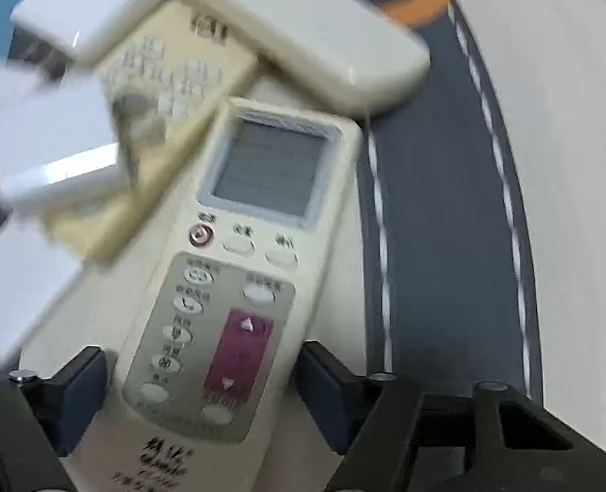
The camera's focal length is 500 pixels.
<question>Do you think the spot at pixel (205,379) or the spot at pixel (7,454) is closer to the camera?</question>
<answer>the spot at pixel (7,454)</answer>
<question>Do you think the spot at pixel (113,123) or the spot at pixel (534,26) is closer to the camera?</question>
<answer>the spot at pixel (113,123)</answer>
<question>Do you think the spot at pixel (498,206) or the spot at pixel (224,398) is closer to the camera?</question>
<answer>the spot at pixel (224,398)</answer>
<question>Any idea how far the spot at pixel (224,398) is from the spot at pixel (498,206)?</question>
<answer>around 11.8 cm</answer>
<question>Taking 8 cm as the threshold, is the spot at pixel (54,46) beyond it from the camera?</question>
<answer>yes</answer>
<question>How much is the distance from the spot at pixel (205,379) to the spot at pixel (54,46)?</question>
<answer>around 14.7 cm</answer>
